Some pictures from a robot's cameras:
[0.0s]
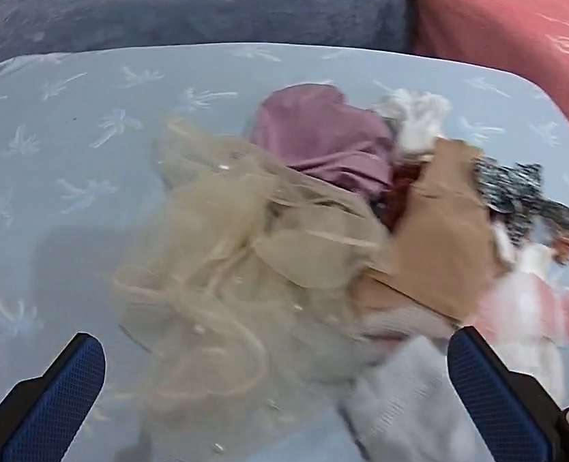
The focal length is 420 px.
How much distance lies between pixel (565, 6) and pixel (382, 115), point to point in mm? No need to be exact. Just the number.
573

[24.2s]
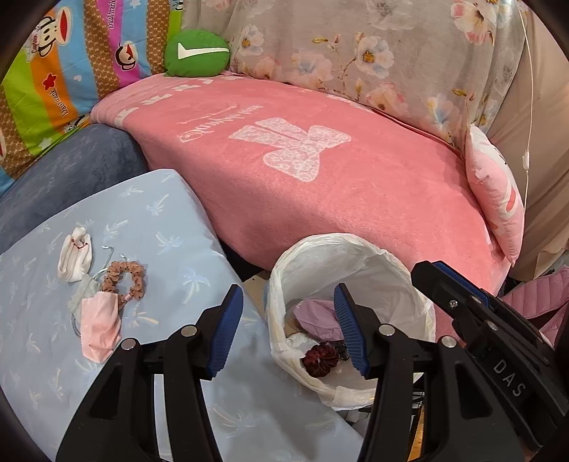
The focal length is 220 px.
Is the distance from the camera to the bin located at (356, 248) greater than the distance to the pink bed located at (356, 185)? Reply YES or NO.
NO.

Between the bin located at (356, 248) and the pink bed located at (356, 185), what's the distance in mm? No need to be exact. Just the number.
131

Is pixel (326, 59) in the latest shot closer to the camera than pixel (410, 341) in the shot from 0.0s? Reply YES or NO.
NO.

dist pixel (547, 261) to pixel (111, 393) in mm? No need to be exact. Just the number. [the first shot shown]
271

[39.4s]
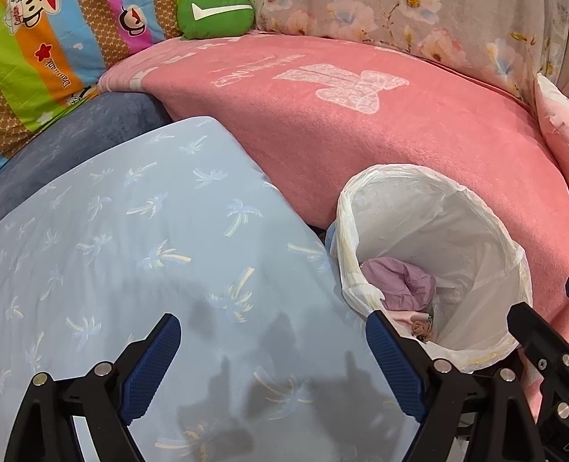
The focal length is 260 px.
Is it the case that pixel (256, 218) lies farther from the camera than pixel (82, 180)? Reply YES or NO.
NO.

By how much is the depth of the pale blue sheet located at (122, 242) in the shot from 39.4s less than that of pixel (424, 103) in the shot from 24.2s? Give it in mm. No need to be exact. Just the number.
358

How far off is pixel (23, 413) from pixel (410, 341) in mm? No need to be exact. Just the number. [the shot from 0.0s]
157

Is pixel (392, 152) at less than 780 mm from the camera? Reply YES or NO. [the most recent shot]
YES.

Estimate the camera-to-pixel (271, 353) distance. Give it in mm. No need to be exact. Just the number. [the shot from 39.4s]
181

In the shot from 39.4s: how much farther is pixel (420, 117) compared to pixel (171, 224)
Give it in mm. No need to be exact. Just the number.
91

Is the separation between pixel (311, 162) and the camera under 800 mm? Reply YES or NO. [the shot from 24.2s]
YES.

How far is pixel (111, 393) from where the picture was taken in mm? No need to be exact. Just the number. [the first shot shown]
194

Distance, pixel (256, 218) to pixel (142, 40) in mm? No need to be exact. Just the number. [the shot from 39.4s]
1062

